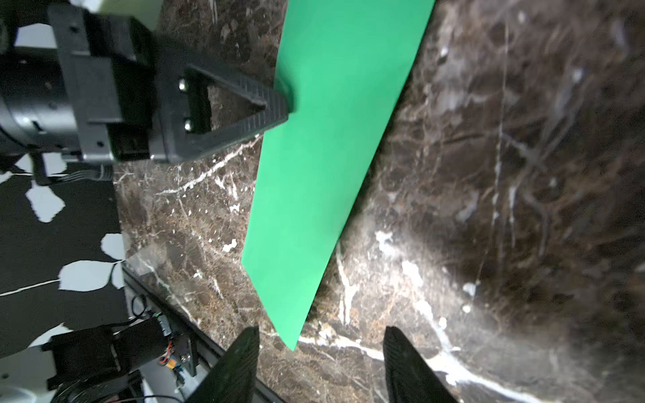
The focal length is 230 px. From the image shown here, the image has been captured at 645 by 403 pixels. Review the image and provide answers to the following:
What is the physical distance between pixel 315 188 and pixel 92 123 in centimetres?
12.0

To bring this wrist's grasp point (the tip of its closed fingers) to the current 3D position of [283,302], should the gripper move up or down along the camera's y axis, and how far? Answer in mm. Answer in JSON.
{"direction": "down", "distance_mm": 24}

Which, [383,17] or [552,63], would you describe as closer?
[552,63]

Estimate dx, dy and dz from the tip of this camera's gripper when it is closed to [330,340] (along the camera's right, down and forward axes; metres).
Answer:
(0.009, 0.049, 0.087)

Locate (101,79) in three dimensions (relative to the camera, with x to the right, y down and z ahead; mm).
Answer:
(-97, -54, 102)

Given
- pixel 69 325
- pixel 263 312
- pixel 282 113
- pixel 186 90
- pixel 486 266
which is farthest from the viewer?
pixel 69 325

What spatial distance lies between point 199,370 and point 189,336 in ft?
0.170

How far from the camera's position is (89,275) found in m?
0.527

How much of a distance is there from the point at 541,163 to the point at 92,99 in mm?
198

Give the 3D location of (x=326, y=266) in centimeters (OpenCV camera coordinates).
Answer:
(0.6, 4.0, 16.3)

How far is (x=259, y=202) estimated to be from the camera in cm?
19.4

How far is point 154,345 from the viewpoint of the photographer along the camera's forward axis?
0.352 m

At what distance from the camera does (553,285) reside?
0.098 metres

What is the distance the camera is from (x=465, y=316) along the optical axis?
121 mm

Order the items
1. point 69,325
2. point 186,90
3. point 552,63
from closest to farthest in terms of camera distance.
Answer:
point 552,63, point 186,90, point 69,325

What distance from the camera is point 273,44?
17.3 centimetres

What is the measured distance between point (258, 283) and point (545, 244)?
0.643 feet

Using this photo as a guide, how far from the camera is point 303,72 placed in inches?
6.13

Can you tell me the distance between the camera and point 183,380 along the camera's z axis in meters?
0.361

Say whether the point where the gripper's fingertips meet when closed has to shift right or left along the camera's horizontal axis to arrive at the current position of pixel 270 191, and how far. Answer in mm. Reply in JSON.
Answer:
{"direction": "left", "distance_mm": 40}

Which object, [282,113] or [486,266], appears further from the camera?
[282,113]

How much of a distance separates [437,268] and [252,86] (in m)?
0.153

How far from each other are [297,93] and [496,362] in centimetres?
18.9

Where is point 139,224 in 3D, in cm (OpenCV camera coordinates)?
(-35.1, 3.3, 44.3)

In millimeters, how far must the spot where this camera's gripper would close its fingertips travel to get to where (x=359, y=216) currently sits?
76

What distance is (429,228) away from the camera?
0.125m
